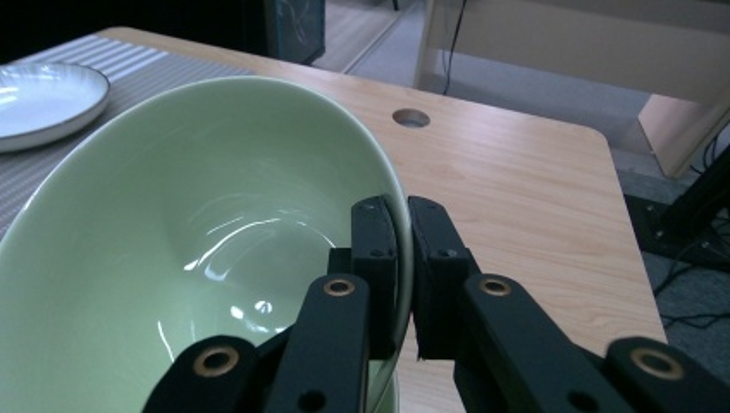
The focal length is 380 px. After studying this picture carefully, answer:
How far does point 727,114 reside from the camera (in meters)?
1.42

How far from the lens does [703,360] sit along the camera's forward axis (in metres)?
1.05

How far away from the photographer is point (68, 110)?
0.43 m

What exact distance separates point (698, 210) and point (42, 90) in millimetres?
1744

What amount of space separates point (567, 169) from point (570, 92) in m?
2.10

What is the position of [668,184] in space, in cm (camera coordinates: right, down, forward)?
(129.8, -9.0, 158.1)

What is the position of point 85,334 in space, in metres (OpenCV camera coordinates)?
(-0.077, 0.035, 0.102)

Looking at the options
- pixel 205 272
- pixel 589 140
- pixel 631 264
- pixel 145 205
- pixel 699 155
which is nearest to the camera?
pixel 145 205

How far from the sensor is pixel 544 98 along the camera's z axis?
2.09m

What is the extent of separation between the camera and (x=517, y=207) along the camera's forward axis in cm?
37.6

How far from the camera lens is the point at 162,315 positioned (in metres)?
0.13

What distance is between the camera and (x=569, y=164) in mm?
440

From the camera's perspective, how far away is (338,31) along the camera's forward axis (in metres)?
2.58

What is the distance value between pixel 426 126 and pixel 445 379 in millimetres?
317

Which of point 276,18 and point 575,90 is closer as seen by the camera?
point 276,18

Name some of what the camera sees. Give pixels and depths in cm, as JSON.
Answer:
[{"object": "green bowl", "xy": [198, 231], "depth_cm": 14.8}]

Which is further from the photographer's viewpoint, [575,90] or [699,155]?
[575,90]

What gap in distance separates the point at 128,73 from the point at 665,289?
156.5cm
